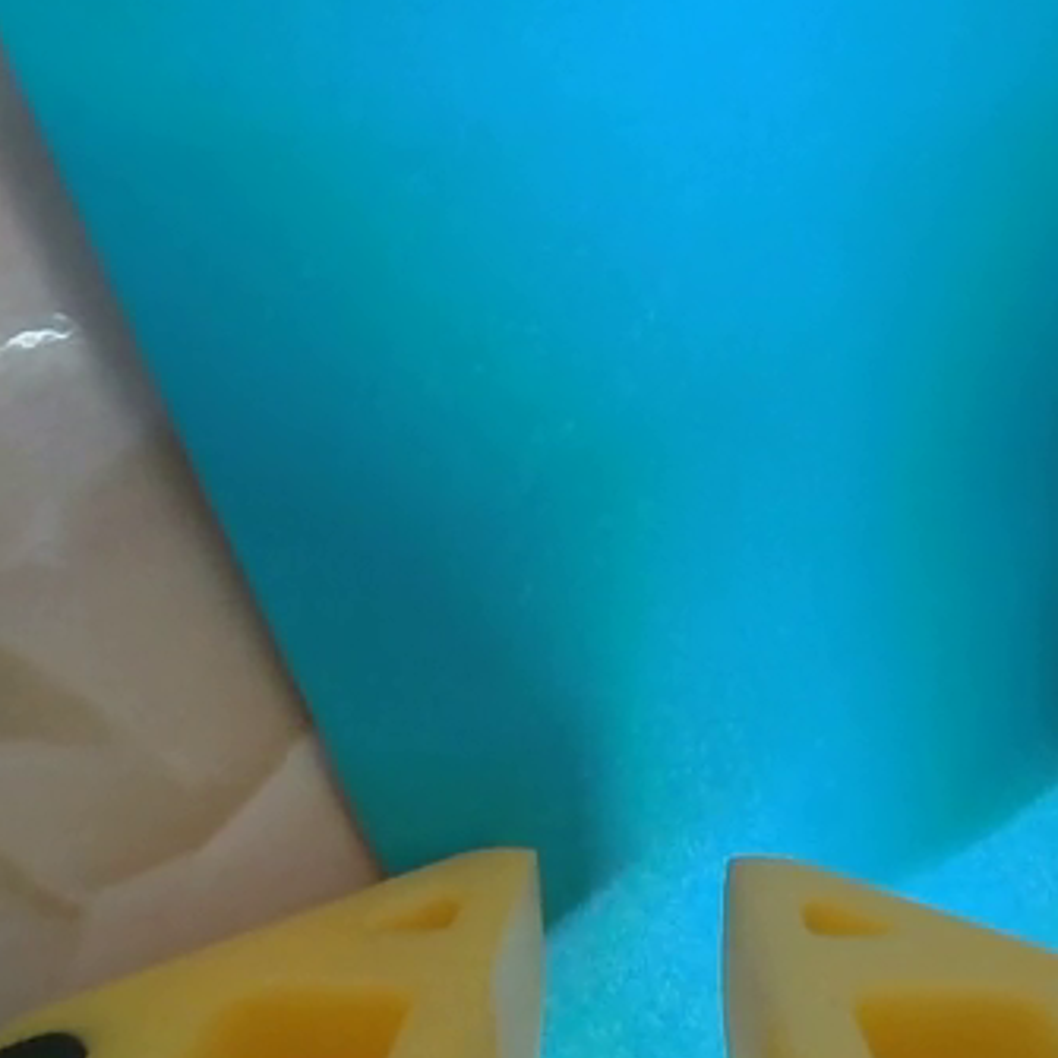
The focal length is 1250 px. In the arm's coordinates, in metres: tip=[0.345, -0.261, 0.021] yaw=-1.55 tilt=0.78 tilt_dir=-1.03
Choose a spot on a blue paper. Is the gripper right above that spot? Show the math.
Blue paper: at (554, 86)
Going straight down, the gripper lands at: (579, 885)
Offset right in the image: about -0.003 m
Offset up in the image: about 0.061 m
Image right, in the arm's axes = (cos(yaw), sin(yaw)) = (cos(-1.55), sin(-1.55)) = (0.021, -1.000)
Image up, in the arm's axes = (-sin(yaw), cos(yaw)) = (1.000, 0.021)
Move = offset right * image right + offset up * image up = -0.003 * (0.021, -1.000) + 0.061 * (1.000, 0.021) = (0.061, 0.004) m
New position = tip + move = (0.345, -0.261) + (0.061, 0.004) = (0.406, -0.257) m
Distance to move = sqrt(0.061^2 + 0.004^2) = 0.061 m
Lined up (within 0.02 m)? 0.061 >= 0.02, so no
